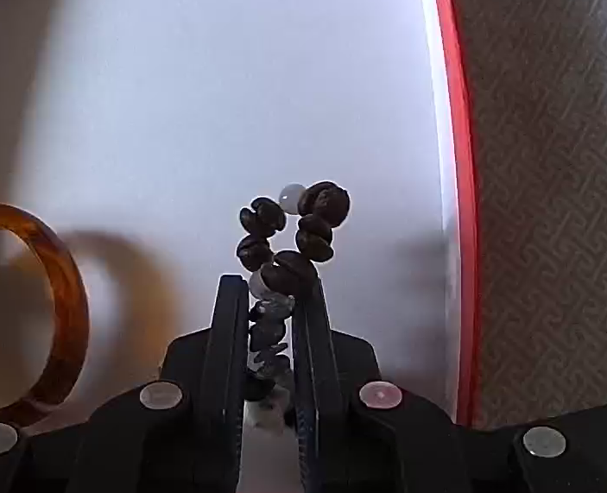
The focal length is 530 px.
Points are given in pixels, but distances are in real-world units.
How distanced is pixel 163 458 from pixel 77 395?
0.097 m

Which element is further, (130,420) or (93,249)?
(93,249)

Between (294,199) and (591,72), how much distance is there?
0.115m

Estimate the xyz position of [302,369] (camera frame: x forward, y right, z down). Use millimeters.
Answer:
(94, 0, 22)

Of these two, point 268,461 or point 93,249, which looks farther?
point 93,249

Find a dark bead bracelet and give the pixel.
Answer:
(301, 231)

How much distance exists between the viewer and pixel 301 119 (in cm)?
16.6

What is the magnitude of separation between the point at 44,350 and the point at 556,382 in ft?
0.523

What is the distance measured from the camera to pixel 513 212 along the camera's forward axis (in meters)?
0.150

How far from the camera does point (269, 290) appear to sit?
0.116 metres

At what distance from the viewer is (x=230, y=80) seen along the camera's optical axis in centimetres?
17.3

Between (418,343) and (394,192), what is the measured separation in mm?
45

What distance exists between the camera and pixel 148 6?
7.30 inches

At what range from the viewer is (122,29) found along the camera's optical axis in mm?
185

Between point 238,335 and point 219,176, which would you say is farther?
point 219,176

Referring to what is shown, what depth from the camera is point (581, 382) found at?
137mm

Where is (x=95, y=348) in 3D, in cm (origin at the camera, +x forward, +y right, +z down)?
(15.9, -6.5, 3.4)

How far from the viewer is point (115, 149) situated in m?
0.174
